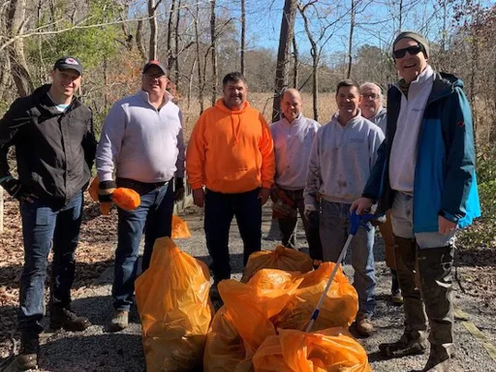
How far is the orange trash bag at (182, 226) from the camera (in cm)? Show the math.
Opposite edges: (175, 214), (175, 239)
Real size ~ 30.5 cm
Size in pixels = 239 - 214 = 25 px
Focal length ~ 480 px
Distance from the camera = focal length * real size / size in pixels = 480 * 30.5 / 25 = 585.6 cm
